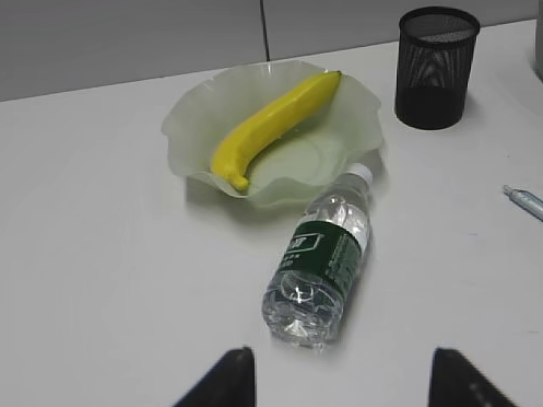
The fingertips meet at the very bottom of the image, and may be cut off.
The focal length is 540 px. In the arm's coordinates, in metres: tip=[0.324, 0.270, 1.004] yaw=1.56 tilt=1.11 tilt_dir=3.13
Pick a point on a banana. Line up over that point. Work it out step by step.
Banana: pixel (231, 161)
Where the gripper would land: below the image
Offset right in the image ≈ -0.100 m
Offset up in the image ≈ 0.352 m
Image right, in the arm's axes = (cos(yaw), sin(yaw)) = (cos(1.56), sin(1.56)) = (0.011, 1.000)
Image up, in the arm's axes = (-sin(yaw), cos(yaw)) = (-1.000, 0.011)
Move = offset right × image right + offset up × image up = -0.100 × (0.011, 1.000) + 0.352 × (-1.000, 0.011) = (-0.353, -0.096) m
Goal = tip + move = (0.324, 0.270) + (-0.353, -0.096) = (-0.029, 0.174) m
Length of the move = √((-0.353)² + (-0.096)²) = 0.366 m
Already lined up (within 0.02 m)? 0.366 ≥ 0.02, so no
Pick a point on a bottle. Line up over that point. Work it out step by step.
Bottle: pixel (310, 285)
Where the gripper would land: below the image
Offset right in the image ≈ -0.018 m
Offset up in the image ≈ 0.182 m
Image right, in the arm's axes = (cos(yaw), sin(yaw)) = (cos(1.56), sin(1.56)) = (0.011, 1.000)
Image up, in the arm's axes = (-sin(yaw), cos(yaw)) = (-1.000, 0.011)
Move = offset right × image right + offset up × image up = -0.018 × (0.011, 1.000) + 0.182 × (-1.000, 0.011) = (-0.182, -0.016) m
Goal = tip + move = (0.324, 0.270) + (-0.182, -0.016) = (0.142, 0.254) m
Length of the move = √((-0.182)² + (-0.016)²) = 0.183 m
Already lined up (within 0.02 m)? 0.183 ≥ 0.02, so no
